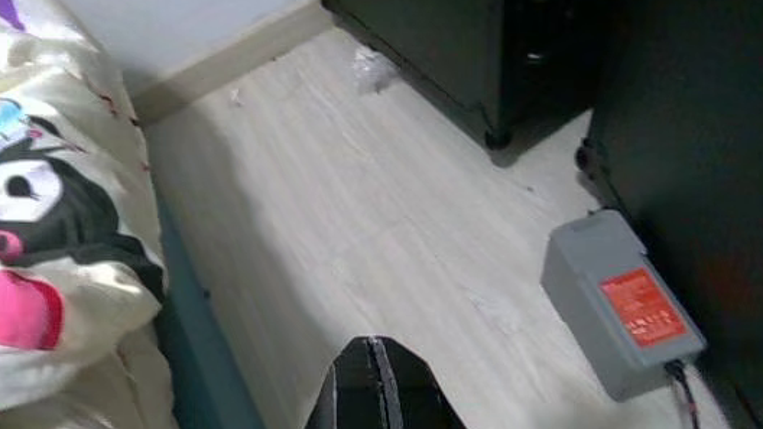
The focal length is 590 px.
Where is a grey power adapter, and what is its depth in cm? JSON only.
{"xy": [629, 322], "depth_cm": 59.7}
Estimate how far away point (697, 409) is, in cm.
63.7
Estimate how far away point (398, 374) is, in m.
0.090
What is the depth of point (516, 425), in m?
0.683
